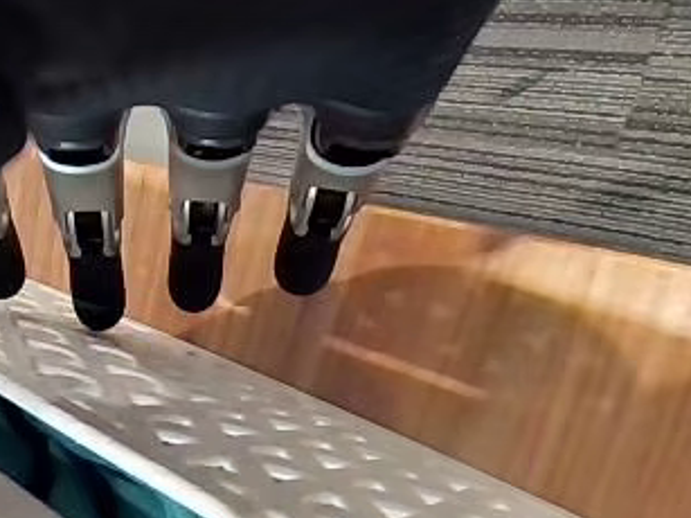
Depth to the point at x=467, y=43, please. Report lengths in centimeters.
Roughly 9.8 cm.
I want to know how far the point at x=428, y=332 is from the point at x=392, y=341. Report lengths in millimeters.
roughly 12 mm
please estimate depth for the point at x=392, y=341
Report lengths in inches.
9.5 in or so.
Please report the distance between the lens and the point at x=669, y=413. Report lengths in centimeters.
About 21.3 cm from the camera.
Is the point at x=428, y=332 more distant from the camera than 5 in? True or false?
true
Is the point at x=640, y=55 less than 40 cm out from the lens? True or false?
false
